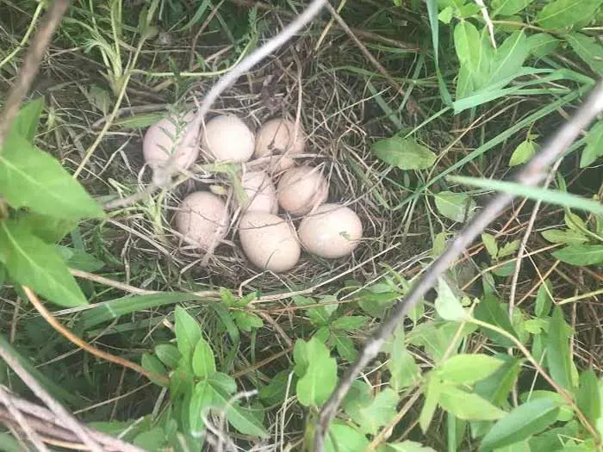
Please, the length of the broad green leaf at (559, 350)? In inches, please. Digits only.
2.5
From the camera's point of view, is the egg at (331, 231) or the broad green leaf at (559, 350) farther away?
egg
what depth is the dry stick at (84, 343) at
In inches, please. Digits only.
28.6
